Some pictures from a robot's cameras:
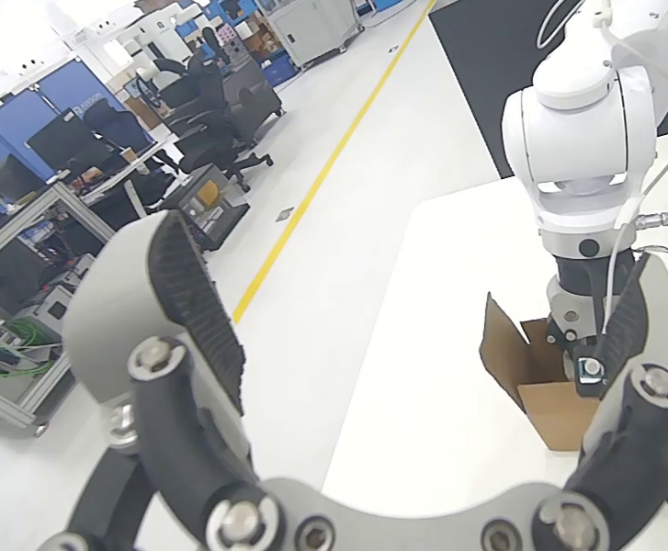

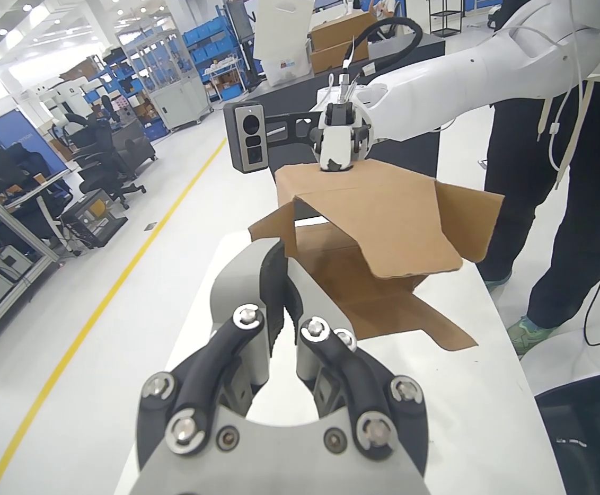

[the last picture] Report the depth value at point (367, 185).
Close to 0.15 m.

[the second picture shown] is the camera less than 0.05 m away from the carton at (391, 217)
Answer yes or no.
no

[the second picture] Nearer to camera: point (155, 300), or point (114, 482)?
It looks like point (114, 482) is nearer.

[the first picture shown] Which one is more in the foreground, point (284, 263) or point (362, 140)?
Point (284, 263), I think.

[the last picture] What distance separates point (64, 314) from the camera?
Roughly 1.78 m.

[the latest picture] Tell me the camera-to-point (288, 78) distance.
Depth: 1.06 m.

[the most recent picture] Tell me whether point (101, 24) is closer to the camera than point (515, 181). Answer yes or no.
no

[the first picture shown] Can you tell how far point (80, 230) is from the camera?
About 3.36 m from the camera.

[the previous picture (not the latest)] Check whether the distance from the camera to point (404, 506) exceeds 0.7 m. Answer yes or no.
no

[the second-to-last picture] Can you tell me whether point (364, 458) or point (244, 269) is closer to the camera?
Point (364, 458) is in front.

